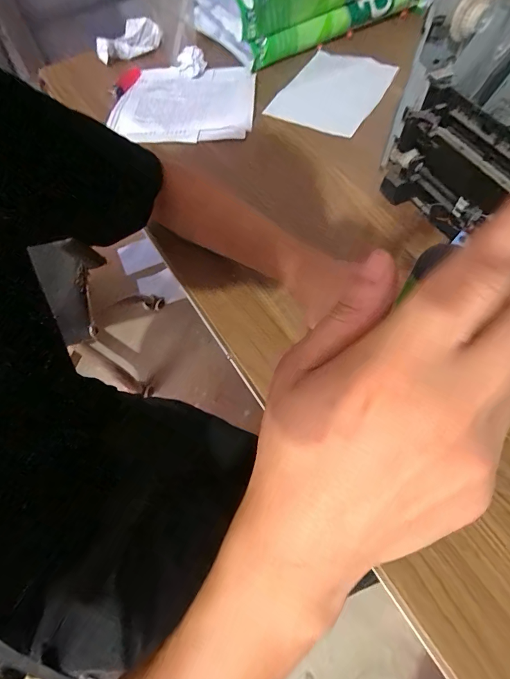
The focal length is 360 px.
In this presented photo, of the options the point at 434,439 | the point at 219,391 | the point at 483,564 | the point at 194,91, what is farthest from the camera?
the point at 219,391

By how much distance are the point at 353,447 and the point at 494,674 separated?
27.7 centimetres

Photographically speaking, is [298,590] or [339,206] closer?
[298,590]

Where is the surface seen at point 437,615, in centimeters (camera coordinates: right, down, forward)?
(13.9, 20.9, 27.4)

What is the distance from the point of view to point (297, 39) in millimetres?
605

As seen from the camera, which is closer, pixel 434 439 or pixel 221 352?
pixel 434 439

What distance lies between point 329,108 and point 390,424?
651 mm

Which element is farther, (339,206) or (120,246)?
(120,246)

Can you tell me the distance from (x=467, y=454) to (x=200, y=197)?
1.125 ft

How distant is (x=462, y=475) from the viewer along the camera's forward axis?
0.386 feet

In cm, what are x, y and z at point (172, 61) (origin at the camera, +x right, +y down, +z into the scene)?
(-14.4, -48.4, 62.9)

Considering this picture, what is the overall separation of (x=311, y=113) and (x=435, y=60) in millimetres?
275

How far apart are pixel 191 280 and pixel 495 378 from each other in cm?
34.9

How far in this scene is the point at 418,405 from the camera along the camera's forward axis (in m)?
0.116

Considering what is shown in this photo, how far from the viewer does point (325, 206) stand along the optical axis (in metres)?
0.461

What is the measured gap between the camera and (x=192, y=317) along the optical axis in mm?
1202

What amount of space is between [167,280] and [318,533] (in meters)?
1.327

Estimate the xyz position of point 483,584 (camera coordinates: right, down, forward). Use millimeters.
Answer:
(179, 192, 282)

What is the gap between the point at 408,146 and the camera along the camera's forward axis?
397 millimetres

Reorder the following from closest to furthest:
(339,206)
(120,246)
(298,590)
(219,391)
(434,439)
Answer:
(434,439)
(298,590)
(339,206)
(219,391)
(120,246)

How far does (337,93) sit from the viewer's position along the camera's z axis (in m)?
0.606

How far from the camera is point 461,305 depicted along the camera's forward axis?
0.111 m

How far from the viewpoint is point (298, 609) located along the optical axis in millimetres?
143
